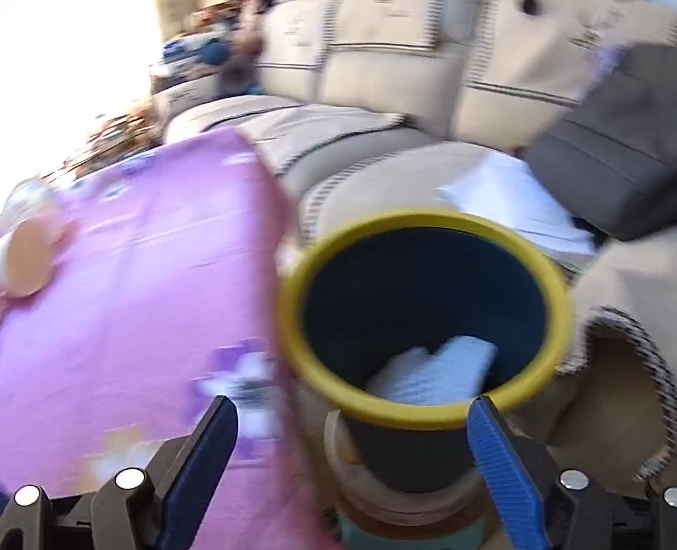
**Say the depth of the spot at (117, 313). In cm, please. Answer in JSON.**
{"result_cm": 25.2}

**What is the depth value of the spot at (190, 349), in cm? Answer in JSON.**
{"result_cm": 21.7}

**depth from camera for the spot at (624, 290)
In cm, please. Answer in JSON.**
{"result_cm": 34.2}

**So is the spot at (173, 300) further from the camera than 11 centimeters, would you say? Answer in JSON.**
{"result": true}

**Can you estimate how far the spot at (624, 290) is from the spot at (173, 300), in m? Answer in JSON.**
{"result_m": 0.443}

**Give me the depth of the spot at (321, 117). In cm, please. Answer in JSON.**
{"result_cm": 124.6}

